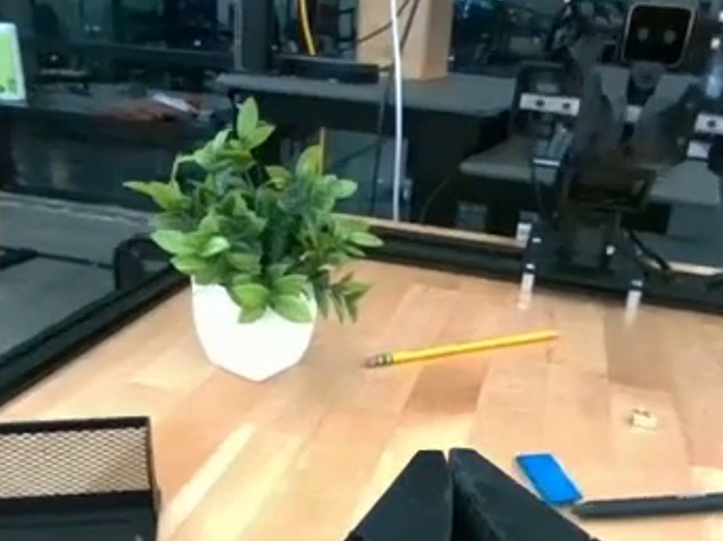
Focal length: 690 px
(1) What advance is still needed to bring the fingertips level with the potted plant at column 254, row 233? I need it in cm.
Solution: 35.2 cm.
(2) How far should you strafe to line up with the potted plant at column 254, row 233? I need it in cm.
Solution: Around 8.4 cm left.
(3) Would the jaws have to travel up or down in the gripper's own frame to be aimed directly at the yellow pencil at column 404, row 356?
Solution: The gripper should go down.
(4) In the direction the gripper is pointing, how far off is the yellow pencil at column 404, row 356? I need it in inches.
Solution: I'd say 16.4 in.
